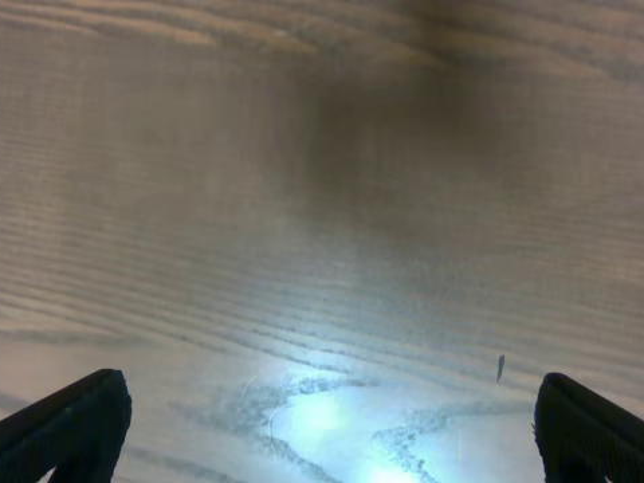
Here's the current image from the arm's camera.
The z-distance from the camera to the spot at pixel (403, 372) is 0.25 m.
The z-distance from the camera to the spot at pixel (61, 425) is 0.08 m.
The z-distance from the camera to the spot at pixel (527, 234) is 0.24 m.
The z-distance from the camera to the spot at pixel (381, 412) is 0.25 m.
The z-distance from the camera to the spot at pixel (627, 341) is 0.23 m.
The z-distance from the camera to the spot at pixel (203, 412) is 0.26 m.
